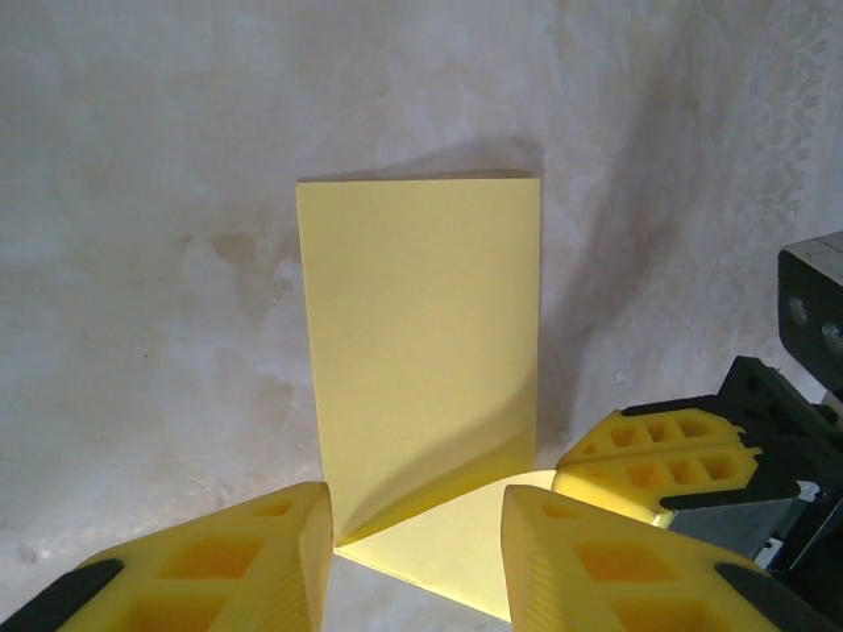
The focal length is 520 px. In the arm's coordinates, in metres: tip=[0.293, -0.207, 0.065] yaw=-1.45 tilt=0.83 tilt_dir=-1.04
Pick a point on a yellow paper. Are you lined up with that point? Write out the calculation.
Yellow paper: pixel (423, 266)
Going straight down, the gripper lands at: (272, 433)
Error right in the image ≈ 0.051 m
Error up in the image ≈ 0.040 m
Image right, in the arm's axes = (cos(yaw), sin(yaw)) = (cos(-1.45), sin(-1.45)) = (0.121, -0.993)
Image up, in the arm's axes = (-sin(yaw), cos(yaw)) = (0.993, 0.121)
Move = error right × image right + error up × image up = 0.051 × (0.121, -0.993) + 0.040 × (0.993, 0.121) = (0.046, -0.046) m
Target = tip + move = (0.293, -0.207) + (0.046, -0.046) = (0.339, -0.253) m
Length of the move = √(0.046² + (-0.046)²) = 0.065 m
Lined up (within 0.02 m)? 0.065 ≥ 0.02, so no
